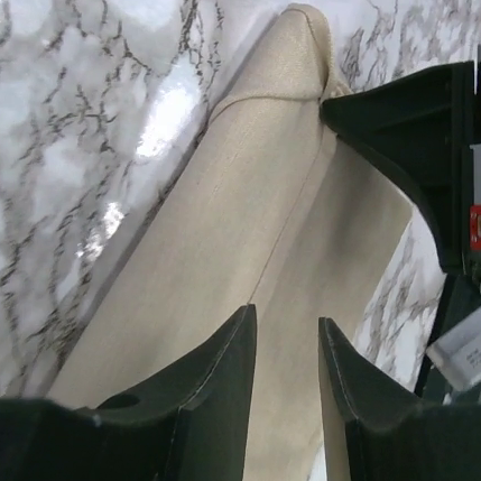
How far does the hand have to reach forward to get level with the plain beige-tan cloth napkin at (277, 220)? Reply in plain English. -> The approach-axis offset between the TCP and the plain beige-tan cloth napkin at (277, 220) is 9.3 centimeters.
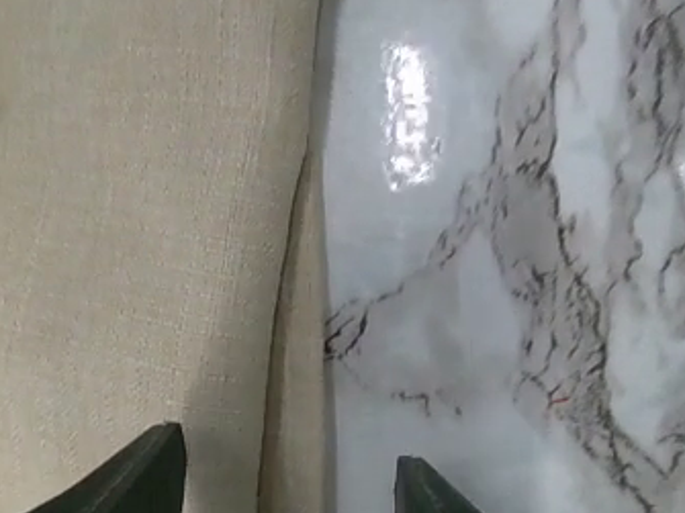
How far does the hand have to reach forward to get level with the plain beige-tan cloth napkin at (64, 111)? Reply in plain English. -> The approach-axis offset between the TCP and the plain beige-tan cloth napkin at (64, 111) is 7.1 centimeters.
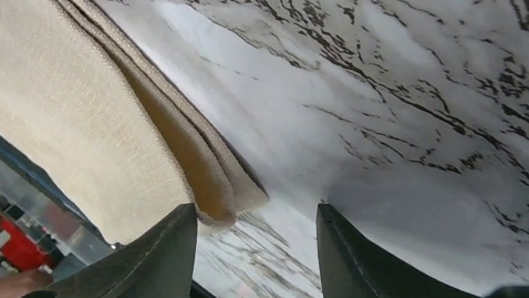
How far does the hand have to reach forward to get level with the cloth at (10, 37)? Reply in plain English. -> The approach-axis offset between the TCP and the cloth at (10, 37) is 9.3 centimeters.
